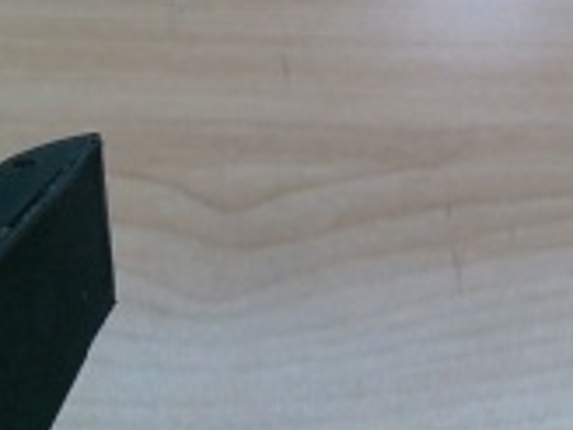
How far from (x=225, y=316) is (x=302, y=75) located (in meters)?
0.08

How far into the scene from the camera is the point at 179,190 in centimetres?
20.4

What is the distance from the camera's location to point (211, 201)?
202 mm

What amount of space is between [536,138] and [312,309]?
8.2 cm

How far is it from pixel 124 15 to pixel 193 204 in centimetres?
7.5

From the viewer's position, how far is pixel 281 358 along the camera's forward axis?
180 millimetres

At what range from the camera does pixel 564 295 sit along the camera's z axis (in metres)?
0.19

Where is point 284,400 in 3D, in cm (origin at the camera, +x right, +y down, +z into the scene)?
(0.0, 4.1, 17.5)

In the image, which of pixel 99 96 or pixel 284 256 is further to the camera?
pixel 99 96

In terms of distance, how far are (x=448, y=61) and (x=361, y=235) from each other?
6.7 cm

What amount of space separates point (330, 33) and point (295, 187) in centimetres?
5.8

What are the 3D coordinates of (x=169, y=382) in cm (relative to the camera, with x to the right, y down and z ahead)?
(-2.6, 3.7, 17.8)

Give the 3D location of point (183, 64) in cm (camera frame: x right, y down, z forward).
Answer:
(-3.0, -4.5, 22.6)

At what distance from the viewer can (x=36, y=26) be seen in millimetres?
235

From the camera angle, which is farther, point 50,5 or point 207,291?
point 50,5

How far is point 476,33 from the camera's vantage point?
231 mm

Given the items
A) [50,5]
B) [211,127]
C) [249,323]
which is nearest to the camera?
[249,323]

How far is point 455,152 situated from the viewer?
8.21 inches

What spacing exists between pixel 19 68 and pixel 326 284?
11.4 cm

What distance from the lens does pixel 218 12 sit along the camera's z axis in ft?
0.78

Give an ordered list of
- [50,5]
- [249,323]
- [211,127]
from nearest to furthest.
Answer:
[249,323], [211,127], [50,5]

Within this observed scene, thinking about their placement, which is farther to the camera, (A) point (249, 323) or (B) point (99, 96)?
(B) point (99, 96)

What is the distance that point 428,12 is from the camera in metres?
0.24
